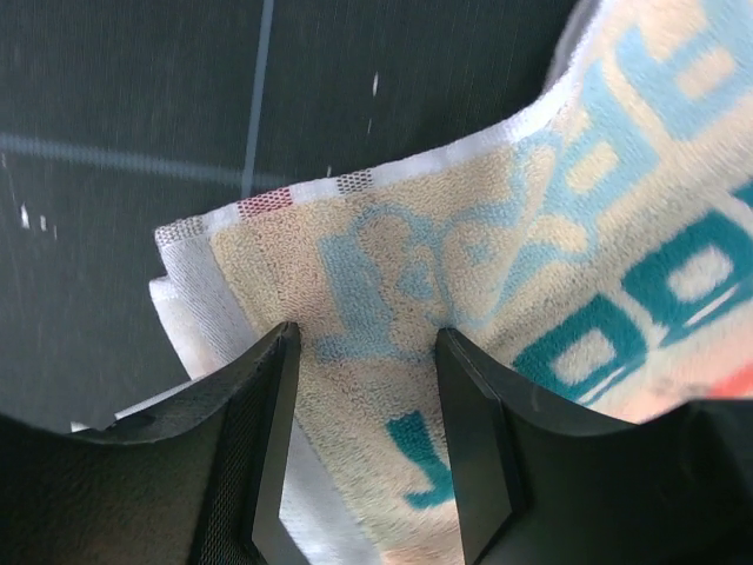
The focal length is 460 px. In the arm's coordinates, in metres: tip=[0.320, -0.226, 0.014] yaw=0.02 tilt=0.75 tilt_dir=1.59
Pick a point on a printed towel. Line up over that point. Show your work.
Printed towel: at (530, 236)
Going straight down, the gripper lands at: (367, 341)
Gap right in the image: about 0.051 m
Gap up in the image: about 0.034 m
Image right, in the arm's axes = (cos(yaw), sin(yaw)) = (cos(0.02), sin(0.02)) = (1.000, 0.020)
Image up, in the arm's axes = (-sin(yaw), cos(yaw)) = (-0.020, 1.000)
Move = gap right * image right + gap up * image up = 0.051 * (1.000, 0.020) + 0.034 * (-0.020, 1.000) = (0.050, 0.035) m
Goal = tip + move = (0.320, -0.226) + (0.050, 0.035) = (0.370, -0.191) m
Length of the move = sqrt(0.050^2 + 0.035^2) = 0.061 m
Lined up already (within 0.02 m)? 0.061 >= 0.02, so no
